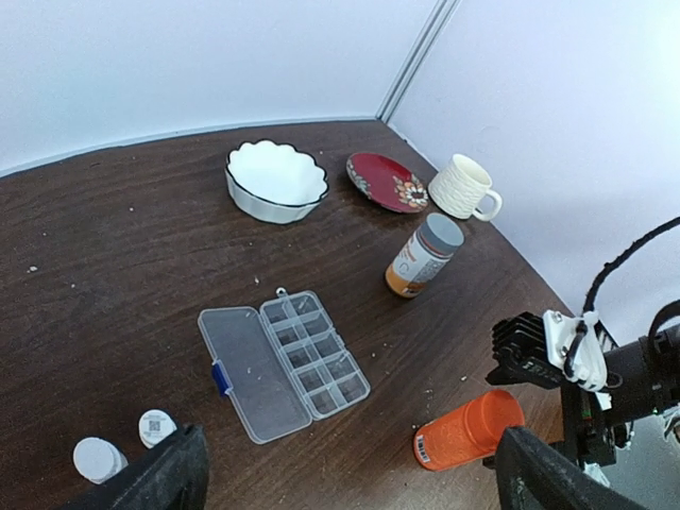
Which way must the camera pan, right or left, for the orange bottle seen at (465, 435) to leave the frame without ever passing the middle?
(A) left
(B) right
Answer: A
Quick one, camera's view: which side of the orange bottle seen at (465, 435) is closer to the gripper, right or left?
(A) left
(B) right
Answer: A
